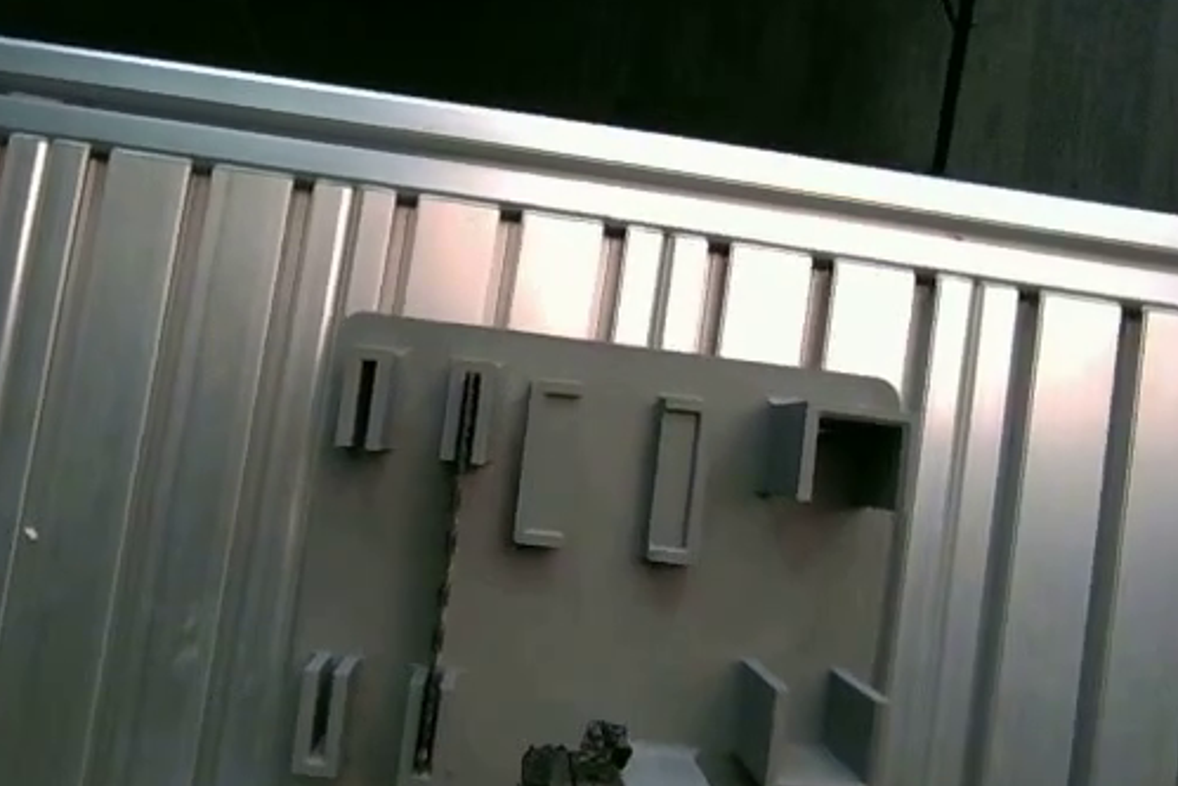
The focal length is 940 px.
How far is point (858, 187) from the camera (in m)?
0.353
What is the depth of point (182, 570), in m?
0.343
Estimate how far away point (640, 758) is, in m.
0.323
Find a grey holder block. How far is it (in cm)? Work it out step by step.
Pixel: (799, 468)
Edges: (765, 446), (903, 466)
Apparent span = √((903 - 765)² + (466 - 446)²) = 139 px
Real span ≈ 4.6 cm
Depth = focal length × real span / apparent span = 940 × 4.6 / 139 = 31.1 cm
